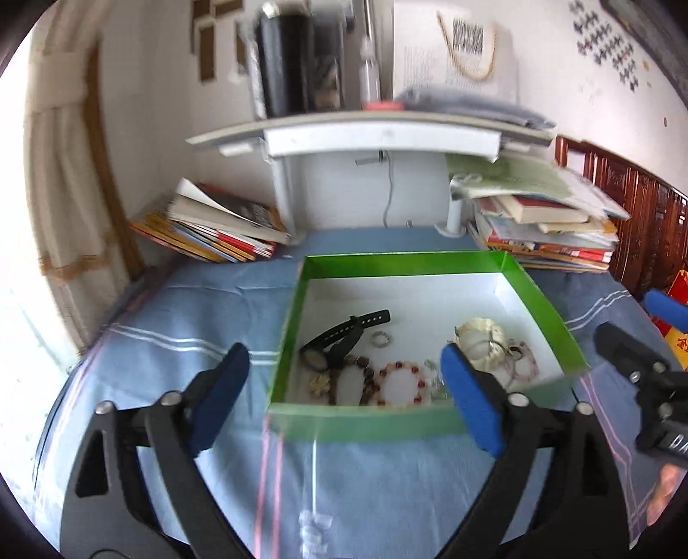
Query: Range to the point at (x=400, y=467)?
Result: 174 mm.
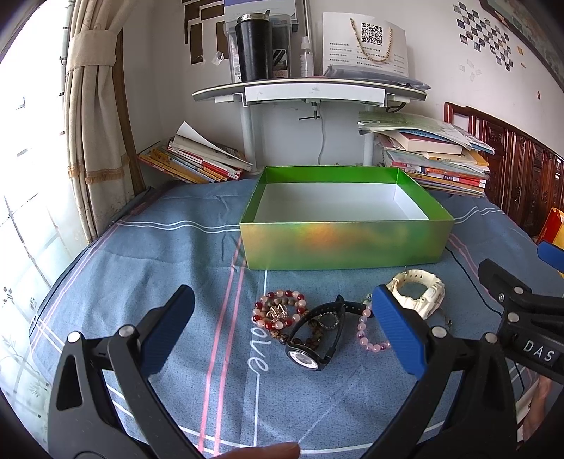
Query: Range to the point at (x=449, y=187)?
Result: 418 mm.
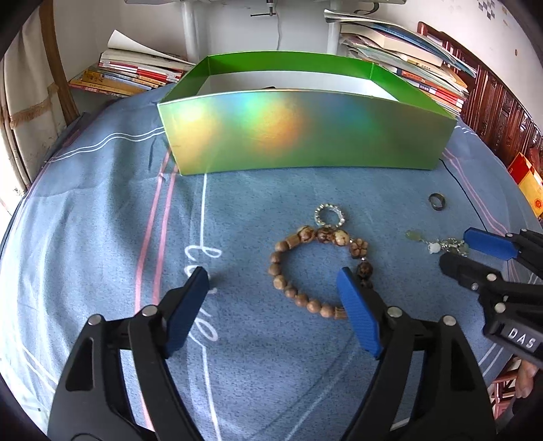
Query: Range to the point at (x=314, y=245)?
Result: 136 mm.
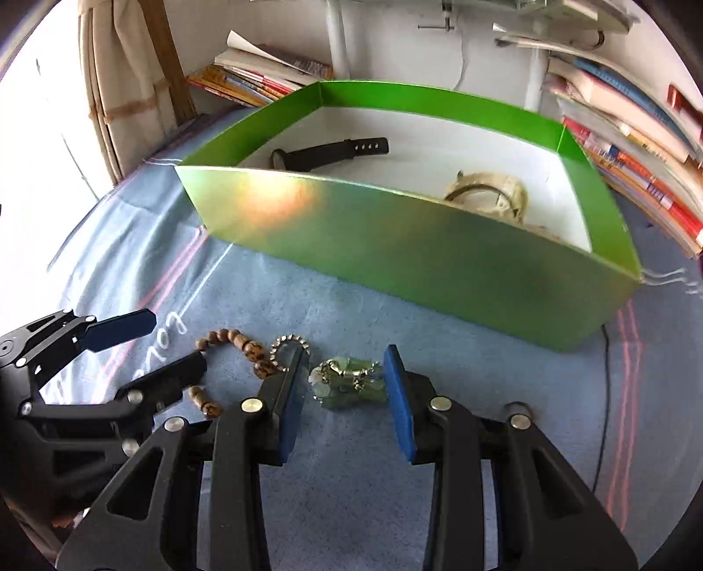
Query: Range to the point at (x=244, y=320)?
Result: 157 mm.
